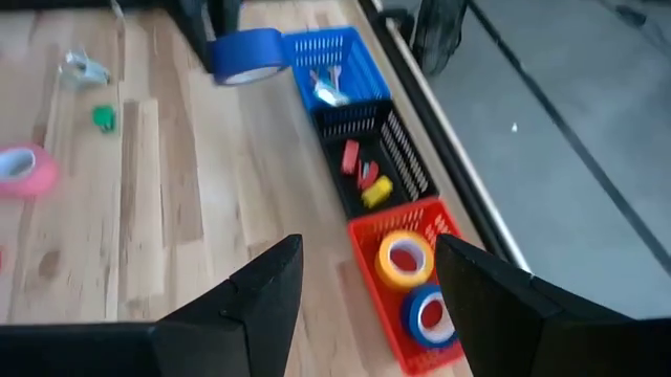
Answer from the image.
Q1. Tell me the distance from the viewpoint to the blue tape roll at <246, 54>.
A1. 24.4 cm

Q2. Lining up with the yellow tape roll at <404, 257> — what's the left/right and up/down move for the gripper?
A2. right: 6.3 cm and down: 15.6 cm

Q3. What is the current distance between the fingertips and the blue basket at <336, 68>?
A3. 44.8 cm

Q4. I need to line up with the blue tape roll at <246, 54>. How far sideways?
A4. left: 7.8 cm

Q5. Along the approach axis only, how far from the fingertips to the yellow tape roll at <404, 257>?
A5. 24.2 cm

